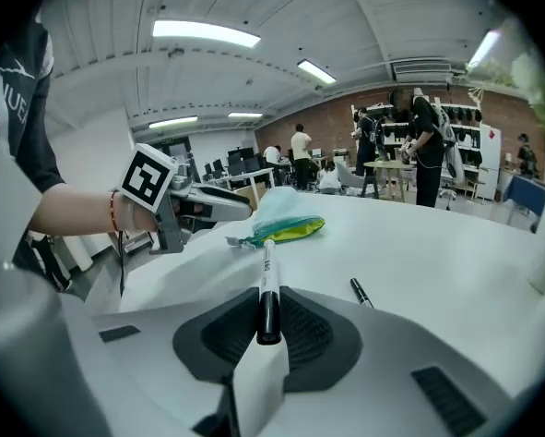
Out of the surface at <342, 192> and the surface at <208, 282>, the one further from the camera is the surface at <342, 192>.
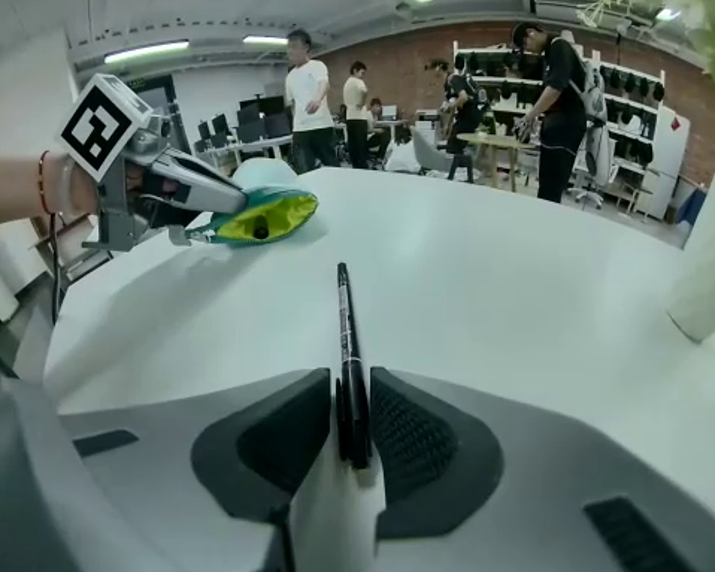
Out of the surface at <361, 94> and the pouch at pixel <260, 217>, the one further from the camera is the surface at <361, 94>.
